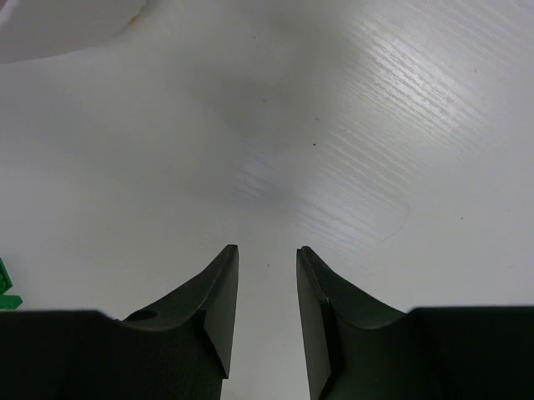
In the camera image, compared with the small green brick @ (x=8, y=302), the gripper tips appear higher.
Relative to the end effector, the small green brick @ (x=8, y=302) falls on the left.
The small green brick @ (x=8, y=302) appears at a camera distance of 11.1in.
